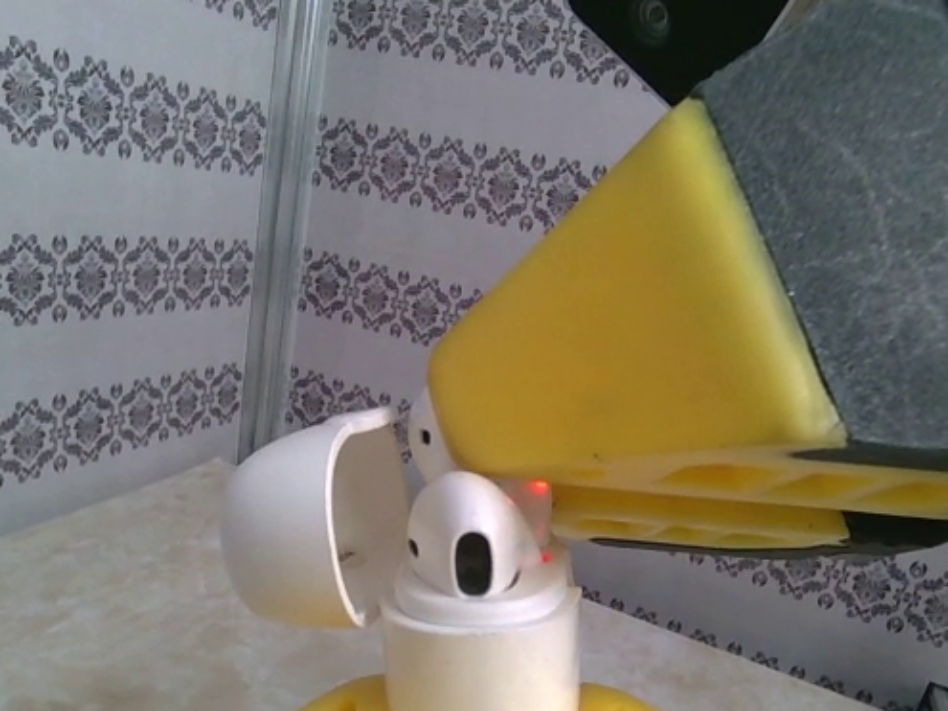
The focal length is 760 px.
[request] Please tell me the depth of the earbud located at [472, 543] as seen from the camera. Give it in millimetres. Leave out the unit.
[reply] 73
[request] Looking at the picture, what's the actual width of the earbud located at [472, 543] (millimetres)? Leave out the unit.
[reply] 12
